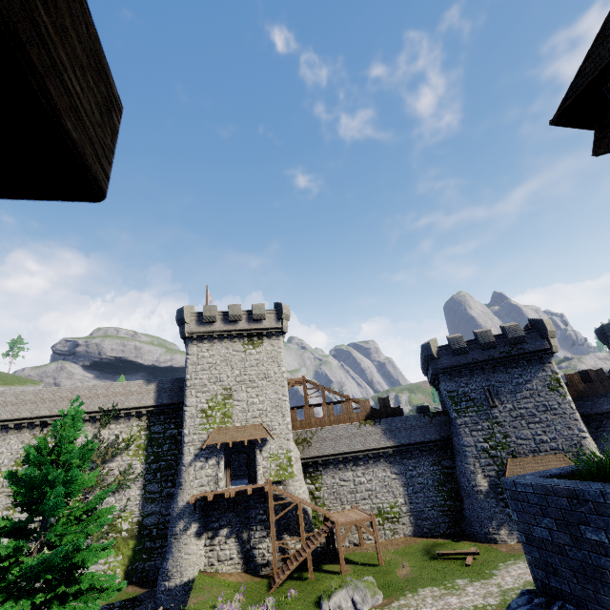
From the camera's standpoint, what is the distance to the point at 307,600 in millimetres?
19391

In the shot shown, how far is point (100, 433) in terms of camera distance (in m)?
28.6

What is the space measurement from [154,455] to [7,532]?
64.6 feet

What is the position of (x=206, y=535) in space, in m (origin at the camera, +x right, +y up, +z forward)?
(-8.03, -18.73, 24.81)

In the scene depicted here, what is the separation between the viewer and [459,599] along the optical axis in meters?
17.4

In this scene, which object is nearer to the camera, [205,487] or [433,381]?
[205,487]

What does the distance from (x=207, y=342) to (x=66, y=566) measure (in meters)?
21.7

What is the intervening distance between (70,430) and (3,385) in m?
73.7

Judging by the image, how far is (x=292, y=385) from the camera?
36.8 metres

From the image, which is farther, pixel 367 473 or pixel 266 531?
pixel 367 473

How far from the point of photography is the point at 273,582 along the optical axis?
72.2ft

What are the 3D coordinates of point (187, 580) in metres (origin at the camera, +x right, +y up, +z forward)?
(-7.89, -18.50, 20.45)

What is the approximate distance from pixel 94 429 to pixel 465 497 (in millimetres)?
34433

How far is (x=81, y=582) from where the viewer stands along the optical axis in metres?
10.3

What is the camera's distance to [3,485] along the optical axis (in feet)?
84.9

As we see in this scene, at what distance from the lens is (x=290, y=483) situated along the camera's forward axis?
27.2 meters

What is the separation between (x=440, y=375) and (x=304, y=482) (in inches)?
662

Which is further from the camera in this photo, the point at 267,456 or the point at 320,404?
the point at 320,404

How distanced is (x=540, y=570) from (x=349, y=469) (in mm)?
26537

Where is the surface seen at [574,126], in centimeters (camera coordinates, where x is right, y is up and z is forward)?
(500, 332, 567)

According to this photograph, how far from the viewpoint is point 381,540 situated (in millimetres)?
26969

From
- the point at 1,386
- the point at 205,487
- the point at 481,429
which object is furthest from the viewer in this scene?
the point at 1,386

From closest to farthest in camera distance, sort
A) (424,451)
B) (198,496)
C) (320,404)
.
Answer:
(198,496) < (424,451) < (320,404)
